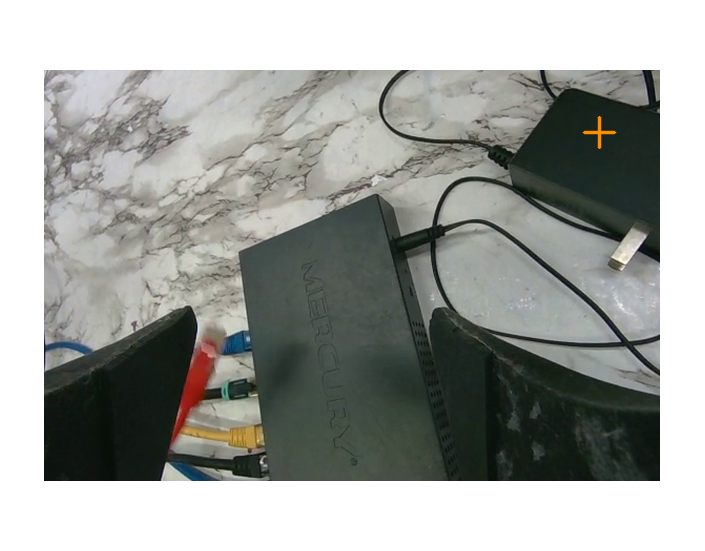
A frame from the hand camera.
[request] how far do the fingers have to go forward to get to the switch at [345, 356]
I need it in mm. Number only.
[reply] 22
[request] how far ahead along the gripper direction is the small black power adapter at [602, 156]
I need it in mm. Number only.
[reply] 61
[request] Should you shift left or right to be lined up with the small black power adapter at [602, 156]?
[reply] right
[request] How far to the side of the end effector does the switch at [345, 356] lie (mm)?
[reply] right by 16
